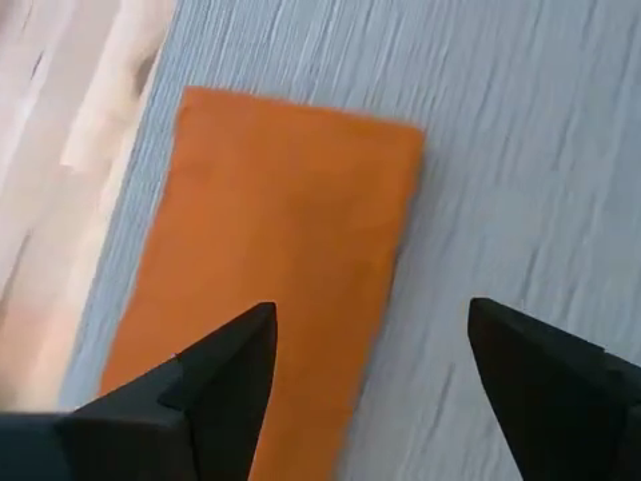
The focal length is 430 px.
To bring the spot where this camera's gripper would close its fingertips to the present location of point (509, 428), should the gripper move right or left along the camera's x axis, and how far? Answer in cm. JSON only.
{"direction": "right", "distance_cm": 2.4}

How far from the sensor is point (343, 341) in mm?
181

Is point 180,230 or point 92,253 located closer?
point 180,230

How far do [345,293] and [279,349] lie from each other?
3.7cm

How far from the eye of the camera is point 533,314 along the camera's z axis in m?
0.168

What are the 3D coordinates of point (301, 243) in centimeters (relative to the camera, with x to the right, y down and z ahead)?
(-0.8, 0.1, 18.9)

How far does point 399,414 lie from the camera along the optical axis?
0.181 metres

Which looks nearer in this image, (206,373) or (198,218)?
(206,373)

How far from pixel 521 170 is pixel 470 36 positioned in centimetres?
6.7

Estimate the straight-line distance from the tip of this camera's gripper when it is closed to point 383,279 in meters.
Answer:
0.072

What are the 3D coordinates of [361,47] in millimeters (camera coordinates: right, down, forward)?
(20, -95, 212)

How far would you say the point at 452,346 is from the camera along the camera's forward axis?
177 millimetres

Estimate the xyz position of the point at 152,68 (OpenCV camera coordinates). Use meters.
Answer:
(-0.100, -0.102, 0.260)

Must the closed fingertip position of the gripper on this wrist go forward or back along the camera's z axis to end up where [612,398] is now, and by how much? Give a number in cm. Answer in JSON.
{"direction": "back", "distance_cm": 5.1}

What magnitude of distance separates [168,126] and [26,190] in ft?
0.379

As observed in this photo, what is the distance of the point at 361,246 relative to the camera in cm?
18.2

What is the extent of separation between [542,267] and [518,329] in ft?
0.326

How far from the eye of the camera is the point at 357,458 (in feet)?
0.606

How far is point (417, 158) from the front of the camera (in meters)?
0.181

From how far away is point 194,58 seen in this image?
0.250 meters

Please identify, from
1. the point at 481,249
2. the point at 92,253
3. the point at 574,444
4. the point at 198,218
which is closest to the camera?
the point at 574,444

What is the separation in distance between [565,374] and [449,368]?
115 millimetres

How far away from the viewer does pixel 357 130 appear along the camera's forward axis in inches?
7.38

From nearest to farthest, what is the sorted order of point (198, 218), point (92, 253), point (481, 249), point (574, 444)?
point (574, 444) → point (481, 249) → point (198, 218) → point (92, 253)

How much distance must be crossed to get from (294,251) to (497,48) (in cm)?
12.6

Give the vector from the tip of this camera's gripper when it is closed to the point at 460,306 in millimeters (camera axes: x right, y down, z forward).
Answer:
(45, 7, 69)

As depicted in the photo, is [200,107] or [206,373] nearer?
[206,373]
